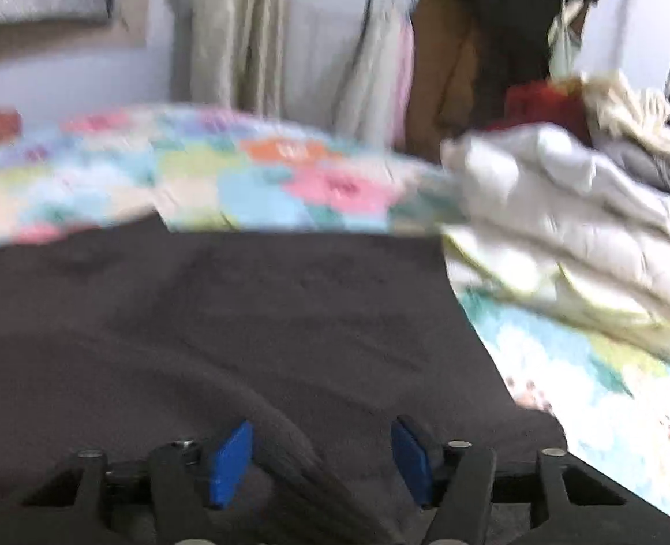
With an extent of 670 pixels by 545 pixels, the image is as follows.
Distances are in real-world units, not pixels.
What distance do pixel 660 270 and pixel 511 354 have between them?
18.3 cm

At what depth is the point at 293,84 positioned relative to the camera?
1.52 metres

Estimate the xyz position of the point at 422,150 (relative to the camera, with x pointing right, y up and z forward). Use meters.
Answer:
(0.224, 0.316, 1.063)

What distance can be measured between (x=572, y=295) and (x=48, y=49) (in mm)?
1376

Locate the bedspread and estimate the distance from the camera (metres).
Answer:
(640, 437), 0.252 metres

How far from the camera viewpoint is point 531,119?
43.3 centimetres

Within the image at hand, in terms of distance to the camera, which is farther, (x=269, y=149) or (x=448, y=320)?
(x=269, y=149)

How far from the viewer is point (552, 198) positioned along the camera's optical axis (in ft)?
1.19

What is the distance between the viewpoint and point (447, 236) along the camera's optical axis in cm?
40.5

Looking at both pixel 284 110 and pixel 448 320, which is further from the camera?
pixel 284 110

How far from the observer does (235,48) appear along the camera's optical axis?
1.23 m

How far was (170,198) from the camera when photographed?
1.615 feet

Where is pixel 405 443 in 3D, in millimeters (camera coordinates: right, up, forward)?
(20, -48, 113)

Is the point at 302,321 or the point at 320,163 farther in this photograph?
the point at 320,163

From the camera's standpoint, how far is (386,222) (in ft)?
1.63

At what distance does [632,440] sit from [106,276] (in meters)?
0.42

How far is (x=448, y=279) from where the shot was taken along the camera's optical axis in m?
0.38

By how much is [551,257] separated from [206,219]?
13.89 inches
